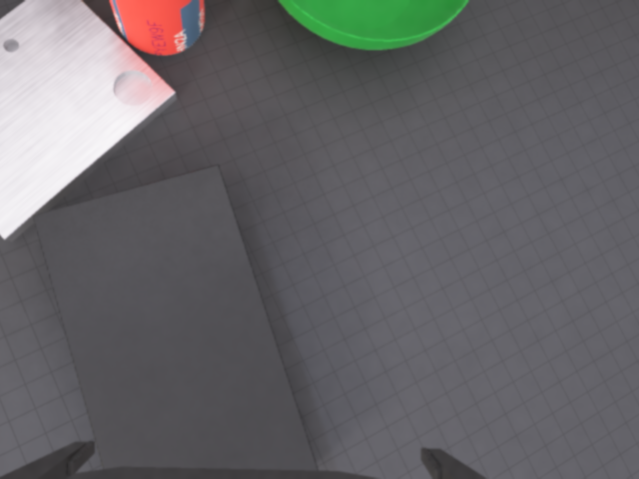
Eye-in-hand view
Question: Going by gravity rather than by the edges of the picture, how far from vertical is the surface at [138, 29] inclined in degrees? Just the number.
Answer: 0

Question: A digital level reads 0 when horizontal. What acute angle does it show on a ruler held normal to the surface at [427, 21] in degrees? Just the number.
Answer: 48

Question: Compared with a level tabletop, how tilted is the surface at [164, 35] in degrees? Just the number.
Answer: 90

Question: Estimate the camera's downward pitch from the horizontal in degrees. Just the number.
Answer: 75

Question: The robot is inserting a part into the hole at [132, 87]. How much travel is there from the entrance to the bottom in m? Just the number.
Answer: 0.006

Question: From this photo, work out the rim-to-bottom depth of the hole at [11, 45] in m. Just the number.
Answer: 0.006

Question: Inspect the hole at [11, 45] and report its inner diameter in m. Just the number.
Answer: 0.011

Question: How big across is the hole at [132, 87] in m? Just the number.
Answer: 0.028

